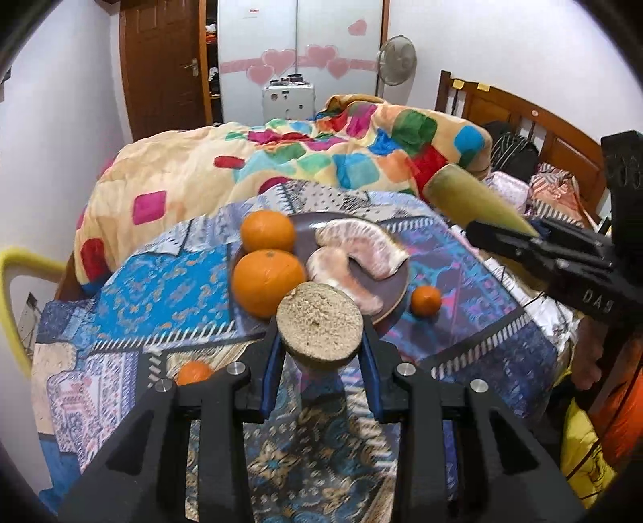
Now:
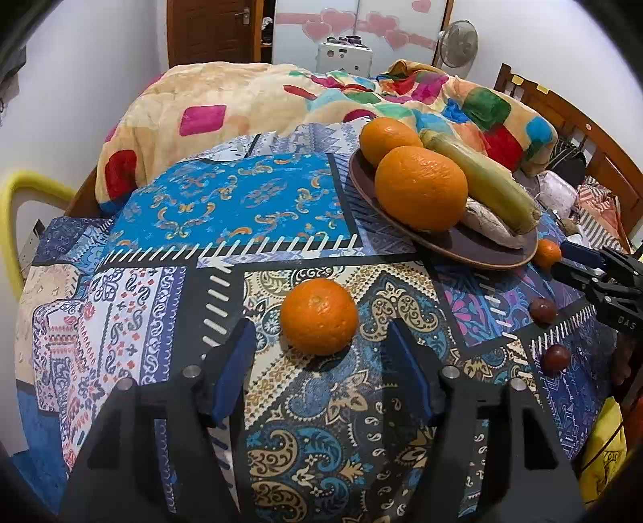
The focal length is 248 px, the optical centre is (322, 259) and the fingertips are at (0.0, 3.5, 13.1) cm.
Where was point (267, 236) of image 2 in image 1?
[179, 328]
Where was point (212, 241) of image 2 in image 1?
[150, 333]
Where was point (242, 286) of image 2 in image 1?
[167, 363]
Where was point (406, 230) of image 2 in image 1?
[257, 317]
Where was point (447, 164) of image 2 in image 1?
[272, 268]
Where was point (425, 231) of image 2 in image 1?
[267, 317]
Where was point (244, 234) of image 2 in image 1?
[167, 328]
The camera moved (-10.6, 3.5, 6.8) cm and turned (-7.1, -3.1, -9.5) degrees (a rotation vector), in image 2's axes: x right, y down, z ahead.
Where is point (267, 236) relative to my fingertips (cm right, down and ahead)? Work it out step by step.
In image 1: (179, 328)
Lens distortion: too large to triangulate
Depth ≈ 16.4 cm
Right of the camera = (x - centre x) * depth / focal length = (267 - 322) * 16.4 / 248 = -3.6 cm
Down from the camera = (y - centre y) * depth / focal length = (236 - 259) * 16.4 / 248 = -1.5 cm
From the fingertips = (right, down, depth) - fingertips = (-3.6, -1.5, 16.4) - (0.0, 3.5, 13.1) = (-3.6, -5.0, 3.3) cm
Between the fingers? no
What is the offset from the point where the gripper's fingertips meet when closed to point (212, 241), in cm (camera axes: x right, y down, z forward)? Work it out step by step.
In image 1: (150, 333)
Lens distortion: too large to triangulate
Depth ≈ 15.9 cm
Right of the camera ≈ -7.6 cm
Down from the camera ≈ -1.3 cm
From the fingertips = (right, down, depth) - fingertips = (-7.6, -1.3, 15.9) - (0.0, 3.5, 13.1) = (-7.6, -4.8, 2.8) cm
Between the fingers? no
